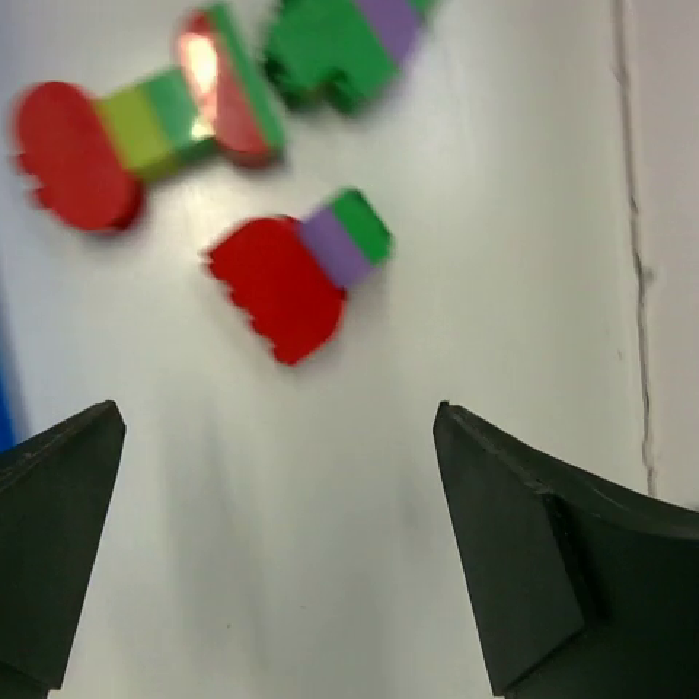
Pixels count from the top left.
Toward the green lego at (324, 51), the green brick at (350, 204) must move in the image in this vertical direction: up.
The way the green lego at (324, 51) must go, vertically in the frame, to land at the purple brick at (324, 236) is down.
